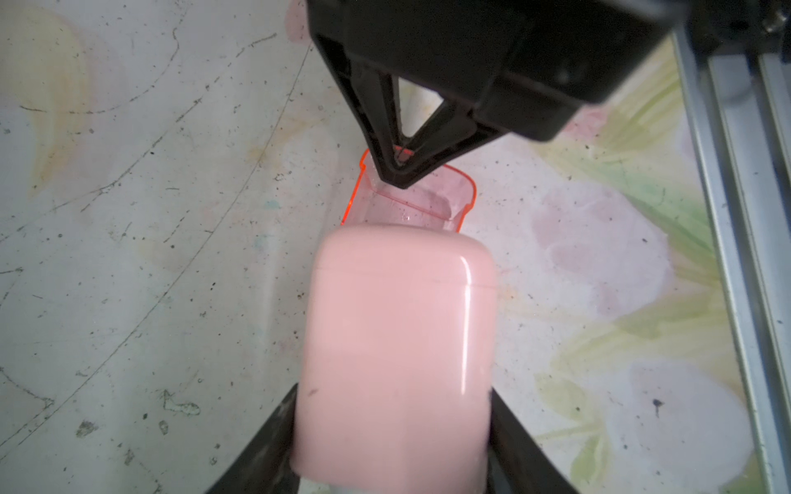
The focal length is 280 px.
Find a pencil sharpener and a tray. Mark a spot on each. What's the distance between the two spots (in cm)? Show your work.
Pencil sharpener: at (397, 343), depth ≈ 7.2 cm
Tray: at (411, 205), depth ≈ 15.9 cm
Difference across the image ≈ 4.5 cm
Depth difference = 15.9 − 7.2 = 8.7 cm
Straight-line distance = √(difference across the image² + depth difference²) = √(4.5² + 8.7²) = 9.8 cm
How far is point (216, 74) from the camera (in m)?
0.17
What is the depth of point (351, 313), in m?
0.07
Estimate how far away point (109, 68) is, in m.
0.18
